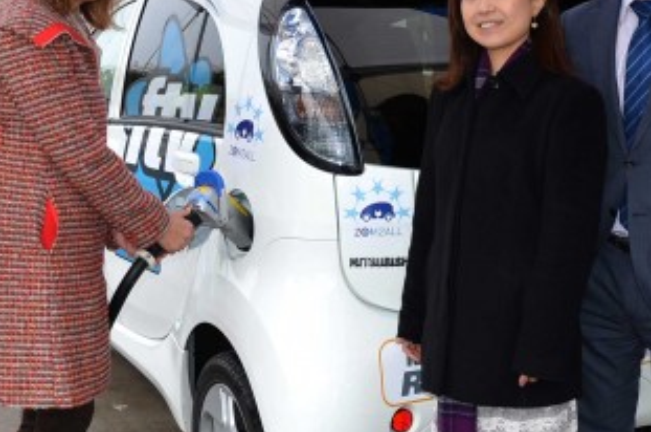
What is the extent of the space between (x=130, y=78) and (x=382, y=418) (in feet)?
5.92

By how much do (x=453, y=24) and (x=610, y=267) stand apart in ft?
2.43

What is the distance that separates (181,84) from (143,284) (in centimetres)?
72

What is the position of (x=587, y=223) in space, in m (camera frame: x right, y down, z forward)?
(0.58, 0.02, 2.49)

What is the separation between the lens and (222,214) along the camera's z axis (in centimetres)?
310

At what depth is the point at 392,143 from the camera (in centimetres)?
294

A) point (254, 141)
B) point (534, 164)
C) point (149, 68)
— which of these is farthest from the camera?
point (149, 68)

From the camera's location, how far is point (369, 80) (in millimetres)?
2967

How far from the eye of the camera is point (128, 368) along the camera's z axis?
5.37 metres

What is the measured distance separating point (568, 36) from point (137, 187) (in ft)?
3.90

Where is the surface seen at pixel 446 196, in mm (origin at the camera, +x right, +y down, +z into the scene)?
(281, -46, 2586)

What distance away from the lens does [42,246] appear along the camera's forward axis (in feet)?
9.14

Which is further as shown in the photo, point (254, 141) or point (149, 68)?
point (149, 68)

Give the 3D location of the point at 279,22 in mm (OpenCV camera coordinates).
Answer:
(-127, -532, 3046)

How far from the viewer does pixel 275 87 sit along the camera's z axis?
118 inches

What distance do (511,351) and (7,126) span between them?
4.42 ft

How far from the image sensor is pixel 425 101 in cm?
302

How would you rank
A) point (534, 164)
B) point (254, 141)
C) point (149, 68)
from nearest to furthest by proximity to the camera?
point (534, 164) → point (254, 141) → point (149, 68)

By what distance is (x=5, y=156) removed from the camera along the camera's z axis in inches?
110

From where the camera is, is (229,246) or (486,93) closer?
(486,93)

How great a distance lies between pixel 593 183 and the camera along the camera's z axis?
250cm

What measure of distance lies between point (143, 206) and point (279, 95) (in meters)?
0.48
